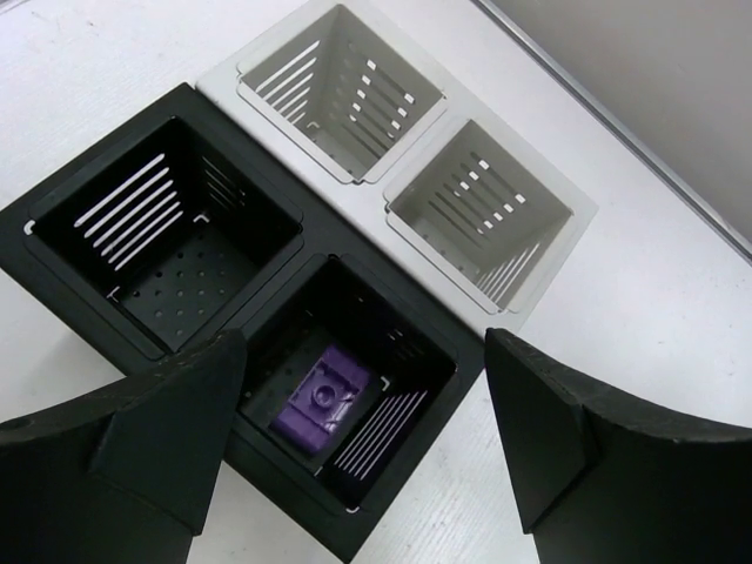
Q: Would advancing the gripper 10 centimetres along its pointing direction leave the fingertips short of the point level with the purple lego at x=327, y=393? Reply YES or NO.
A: NO
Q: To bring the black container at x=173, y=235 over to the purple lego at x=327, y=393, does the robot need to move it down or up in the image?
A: down
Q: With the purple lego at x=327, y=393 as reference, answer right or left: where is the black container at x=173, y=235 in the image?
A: left
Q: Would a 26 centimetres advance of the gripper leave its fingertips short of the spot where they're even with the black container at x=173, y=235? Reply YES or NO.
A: NO
